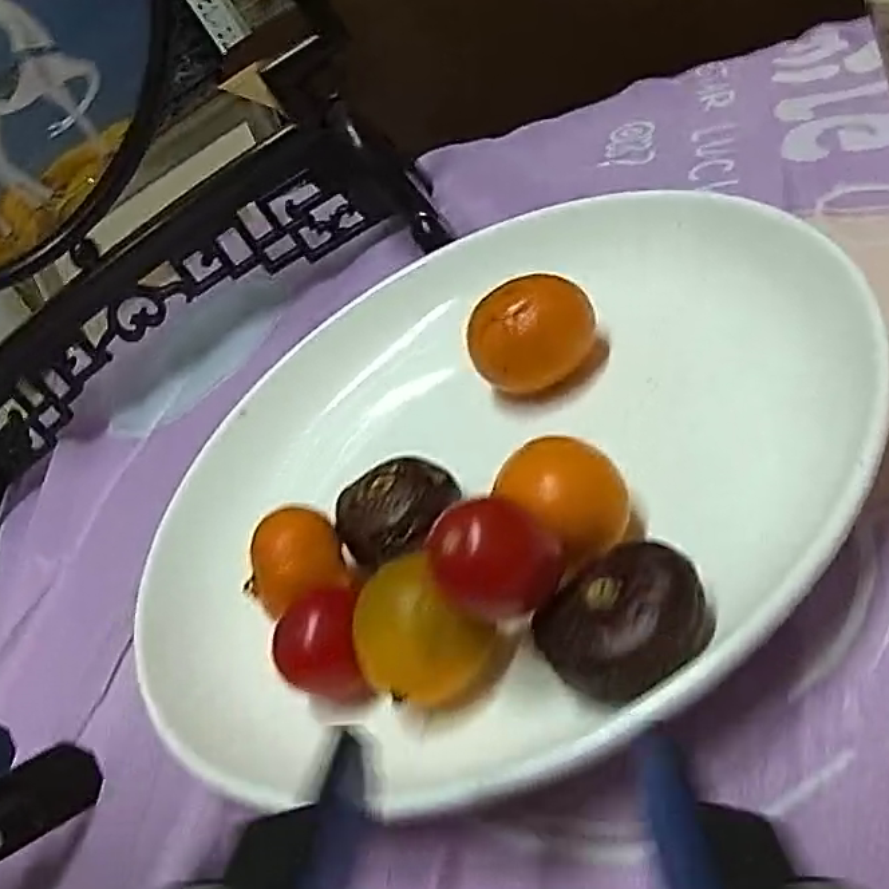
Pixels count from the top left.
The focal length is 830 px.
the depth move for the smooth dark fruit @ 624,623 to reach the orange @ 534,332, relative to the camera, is farther
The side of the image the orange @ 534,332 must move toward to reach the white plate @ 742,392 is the right.
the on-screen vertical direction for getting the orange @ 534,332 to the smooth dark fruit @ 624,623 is down
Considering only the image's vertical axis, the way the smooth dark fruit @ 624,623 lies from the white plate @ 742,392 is down.
